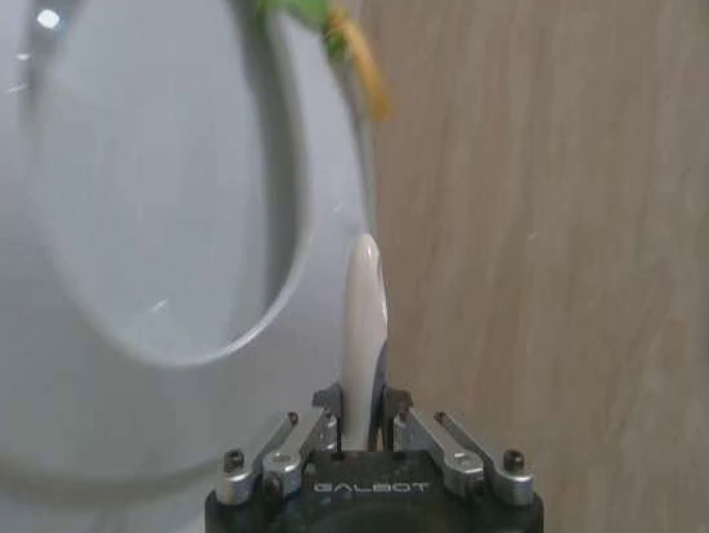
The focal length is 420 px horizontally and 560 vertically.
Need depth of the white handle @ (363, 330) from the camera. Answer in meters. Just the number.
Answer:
0.20
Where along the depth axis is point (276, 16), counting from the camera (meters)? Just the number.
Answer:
0.39
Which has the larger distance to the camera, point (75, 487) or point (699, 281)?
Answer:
point (699, 281)
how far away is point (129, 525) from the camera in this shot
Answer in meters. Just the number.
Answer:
0.29
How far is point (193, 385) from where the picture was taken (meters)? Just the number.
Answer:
0.28
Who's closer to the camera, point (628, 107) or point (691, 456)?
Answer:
point (691, 456)
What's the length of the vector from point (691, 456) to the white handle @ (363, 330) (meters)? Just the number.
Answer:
0.48
